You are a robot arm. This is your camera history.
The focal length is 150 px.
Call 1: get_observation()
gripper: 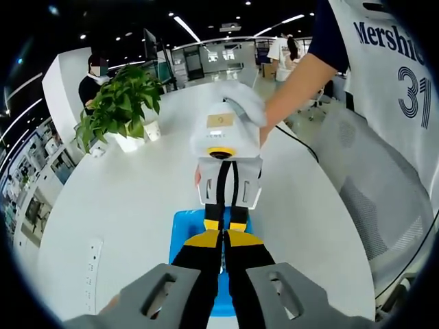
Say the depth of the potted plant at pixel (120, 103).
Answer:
approximately 33.9 centimeters
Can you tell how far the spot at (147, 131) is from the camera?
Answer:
approximately 52.1 centimeters
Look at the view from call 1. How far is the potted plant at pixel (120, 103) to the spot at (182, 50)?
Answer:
approximately 585.9 centimeters
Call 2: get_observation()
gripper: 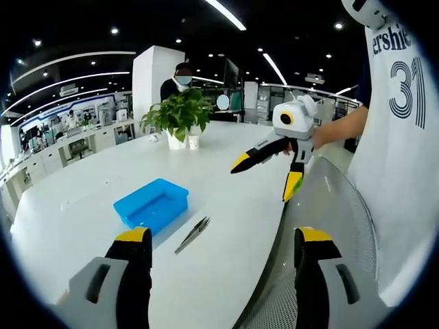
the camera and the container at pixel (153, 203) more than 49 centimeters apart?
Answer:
no
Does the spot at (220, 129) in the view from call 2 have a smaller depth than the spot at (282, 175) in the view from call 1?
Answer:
no
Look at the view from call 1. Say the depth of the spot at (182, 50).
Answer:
approximately 414.6 centimeters
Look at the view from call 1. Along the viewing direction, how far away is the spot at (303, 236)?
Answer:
approximately 20.6 centimeters
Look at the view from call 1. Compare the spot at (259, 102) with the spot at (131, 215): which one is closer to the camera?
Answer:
the spot at (259, 102)
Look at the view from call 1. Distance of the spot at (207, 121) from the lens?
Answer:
approximately 13.2 centimeters
